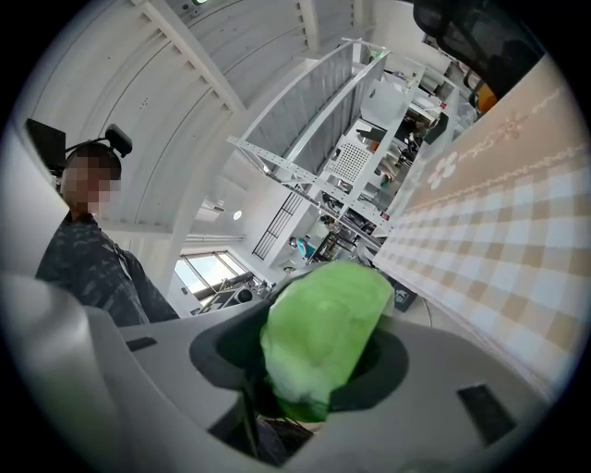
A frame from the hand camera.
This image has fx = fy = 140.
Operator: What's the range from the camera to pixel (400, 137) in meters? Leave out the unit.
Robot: 2.7
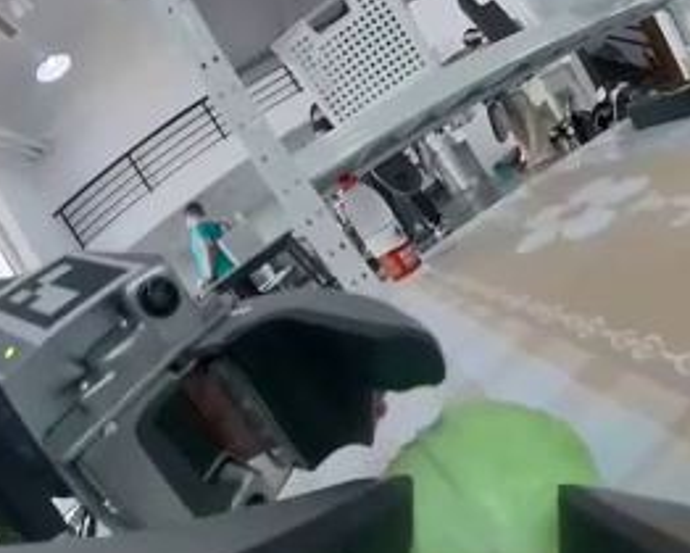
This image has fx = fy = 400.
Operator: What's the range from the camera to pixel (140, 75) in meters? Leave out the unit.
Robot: 6.1
